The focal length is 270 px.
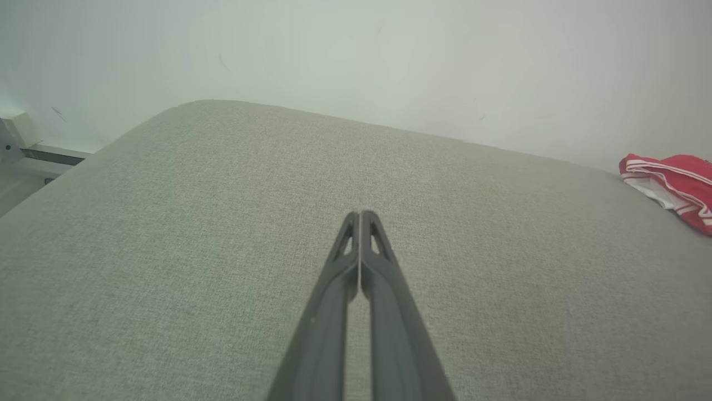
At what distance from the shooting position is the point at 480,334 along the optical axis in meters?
0.200

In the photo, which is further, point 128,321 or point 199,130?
point 199,130

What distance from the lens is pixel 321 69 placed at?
57.1 centimetres

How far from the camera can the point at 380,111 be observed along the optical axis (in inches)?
24.36

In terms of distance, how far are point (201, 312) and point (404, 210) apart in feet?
0.644

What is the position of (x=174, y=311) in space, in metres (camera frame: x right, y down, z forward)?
(-0.124, 0.067, 0.181)

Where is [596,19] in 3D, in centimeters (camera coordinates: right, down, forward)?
(46.1, -37.1, 49.0)

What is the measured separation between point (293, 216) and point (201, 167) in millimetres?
128

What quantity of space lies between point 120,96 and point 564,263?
90.9 cm

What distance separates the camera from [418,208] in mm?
286

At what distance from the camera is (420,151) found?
0.393 m

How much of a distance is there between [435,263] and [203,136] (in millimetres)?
324

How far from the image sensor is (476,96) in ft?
1.934

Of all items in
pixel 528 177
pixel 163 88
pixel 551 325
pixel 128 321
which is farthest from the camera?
pixel 163 88

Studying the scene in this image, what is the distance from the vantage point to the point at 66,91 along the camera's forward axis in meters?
0.620

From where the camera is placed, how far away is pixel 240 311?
0.617 ft

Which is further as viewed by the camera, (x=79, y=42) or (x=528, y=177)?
(x=79, y=42)
